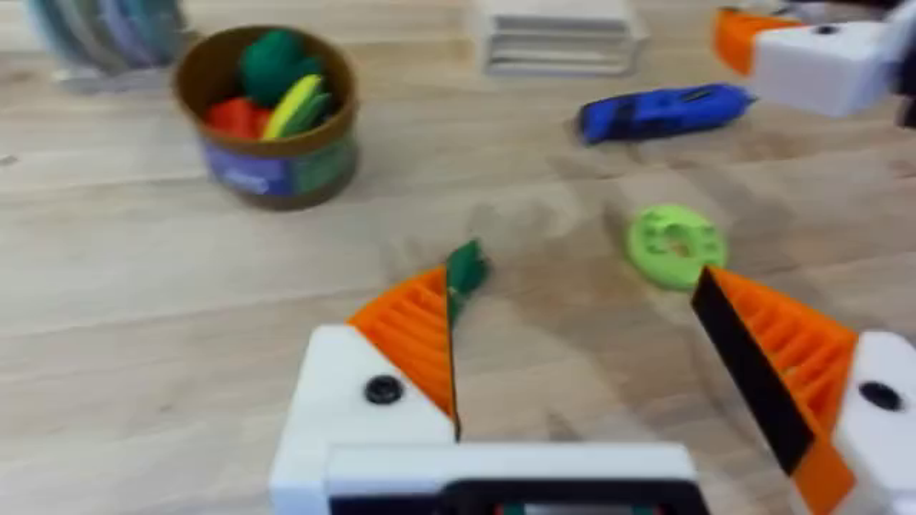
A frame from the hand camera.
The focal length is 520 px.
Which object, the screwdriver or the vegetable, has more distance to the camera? the screwdriver
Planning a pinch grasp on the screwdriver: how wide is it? approximately 5.0cm
